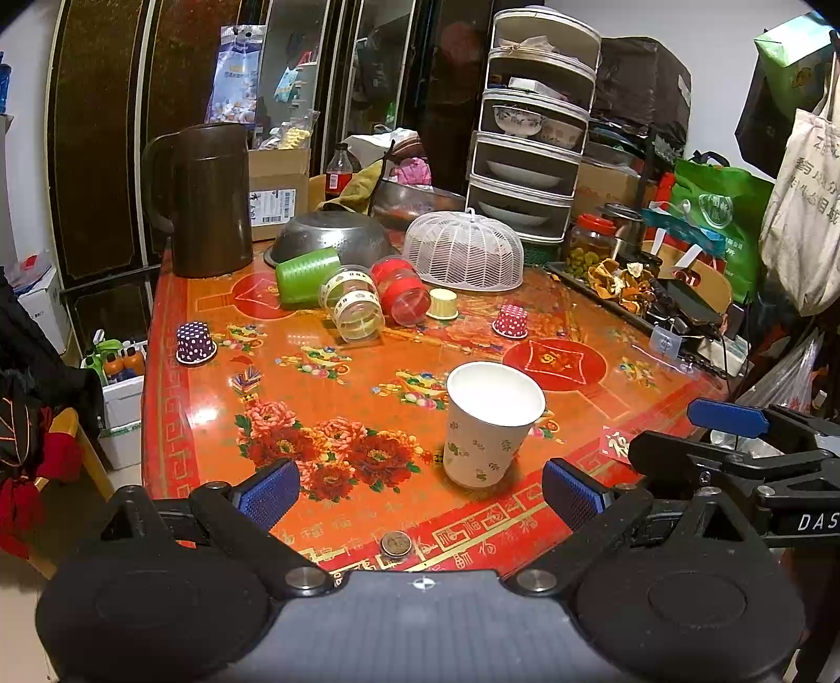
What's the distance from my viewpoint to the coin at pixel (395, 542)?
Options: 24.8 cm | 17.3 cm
24.8 cm
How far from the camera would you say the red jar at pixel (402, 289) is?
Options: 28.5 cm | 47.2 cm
47.2 cm
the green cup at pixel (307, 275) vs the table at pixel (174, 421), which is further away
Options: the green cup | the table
the green cup
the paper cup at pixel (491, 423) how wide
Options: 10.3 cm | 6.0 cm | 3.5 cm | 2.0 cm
6.0 cm
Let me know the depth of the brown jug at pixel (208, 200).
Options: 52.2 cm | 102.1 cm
52.2 cm
